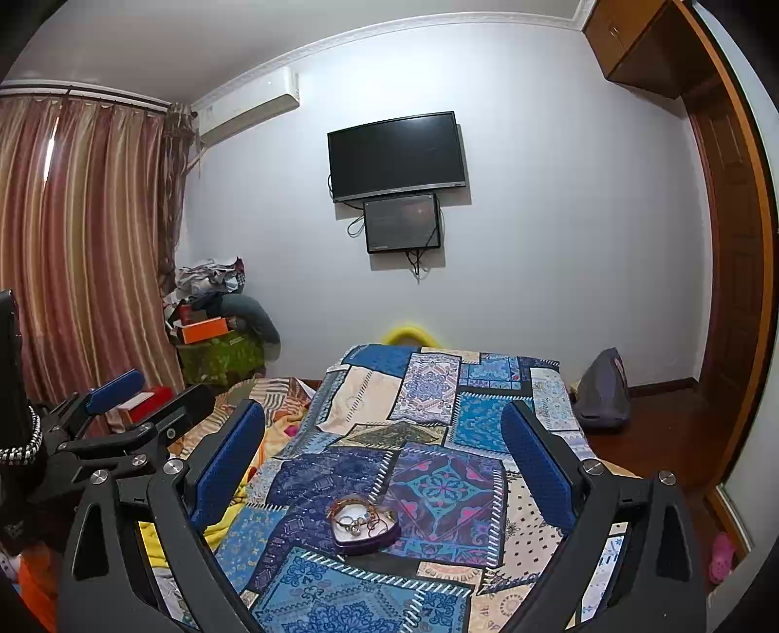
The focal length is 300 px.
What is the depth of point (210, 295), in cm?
159.7
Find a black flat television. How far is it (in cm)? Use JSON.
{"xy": [397, 156], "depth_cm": 142.3}
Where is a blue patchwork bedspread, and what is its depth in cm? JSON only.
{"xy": [438, 487], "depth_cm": 42.9}
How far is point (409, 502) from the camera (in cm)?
41.3
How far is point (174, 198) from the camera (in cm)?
178.0
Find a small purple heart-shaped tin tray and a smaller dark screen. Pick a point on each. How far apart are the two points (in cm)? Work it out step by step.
Small purple heart-shaped tin tray: at (366, 544), depth ≈ 32.6 cm
Smaller dark screen: at (402, 223), depth ≈ 150.2 cm
Offset in the image plane ≈ 82.5 cm
Depth offset = 150.2 − 32.6 = 117.6 cm
Distance = √(offset in the image plane² + depth offset²) = √(82.5² + 117.6²) = 143.7 cm
